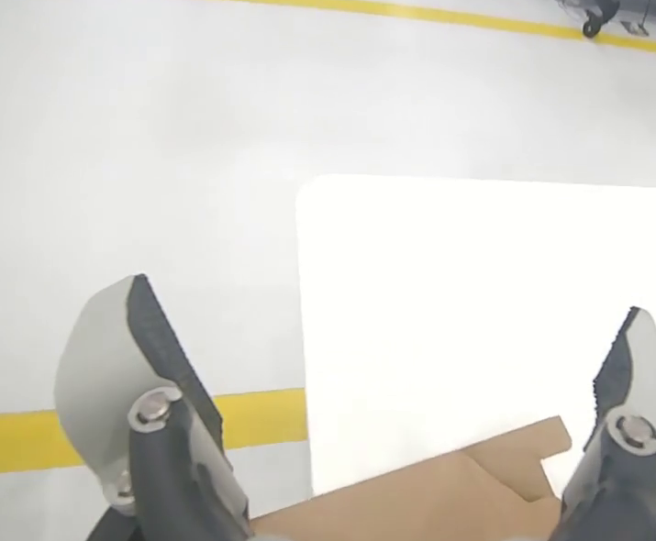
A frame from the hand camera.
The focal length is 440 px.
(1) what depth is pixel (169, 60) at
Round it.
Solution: 137 centimeters, roughly.
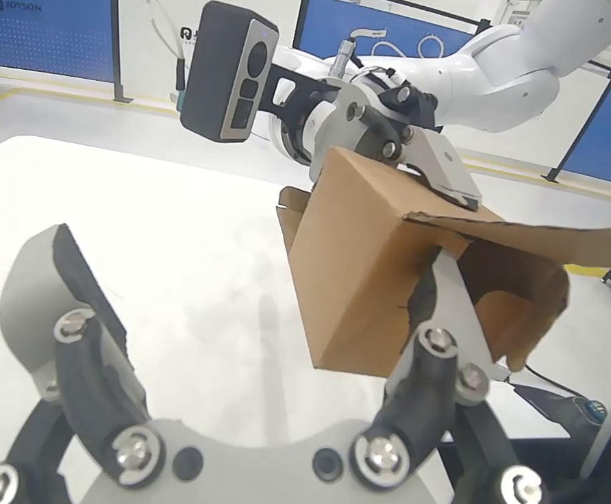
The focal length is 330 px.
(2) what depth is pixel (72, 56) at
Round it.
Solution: 233 centimeters, roughly.
